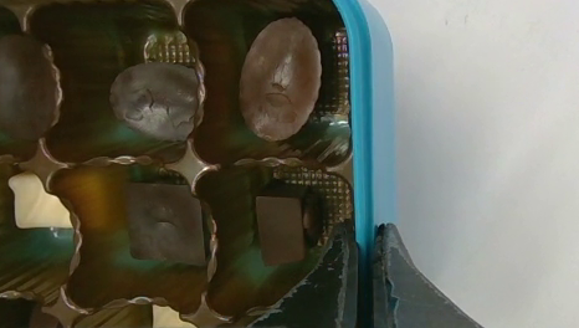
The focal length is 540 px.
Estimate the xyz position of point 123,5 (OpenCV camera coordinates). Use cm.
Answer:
(-4.7, -4.6, 16.7)

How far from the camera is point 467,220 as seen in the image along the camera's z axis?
26.7 centimetres

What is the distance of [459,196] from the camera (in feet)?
0.877

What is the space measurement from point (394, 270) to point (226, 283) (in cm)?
9.2

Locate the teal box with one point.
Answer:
[383, 85]

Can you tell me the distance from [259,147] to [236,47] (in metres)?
0.032

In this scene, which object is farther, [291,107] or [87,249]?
[87,249]

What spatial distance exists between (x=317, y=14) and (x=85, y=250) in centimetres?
11.2

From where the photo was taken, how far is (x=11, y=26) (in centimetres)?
18.7

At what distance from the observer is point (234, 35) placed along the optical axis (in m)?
0.169

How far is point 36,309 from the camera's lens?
0.206 metres

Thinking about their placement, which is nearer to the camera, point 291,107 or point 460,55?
point 291,107

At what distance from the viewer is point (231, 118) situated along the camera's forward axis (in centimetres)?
17.7

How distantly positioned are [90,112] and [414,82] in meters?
0.152

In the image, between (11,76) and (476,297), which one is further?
(476,297)

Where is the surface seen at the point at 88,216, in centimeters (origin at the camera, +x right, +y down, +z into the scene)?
(-6.6, 1.8, 19.4)

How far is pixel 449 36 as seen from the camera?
27.2 cm

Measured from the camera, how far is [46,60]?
0.608 ft
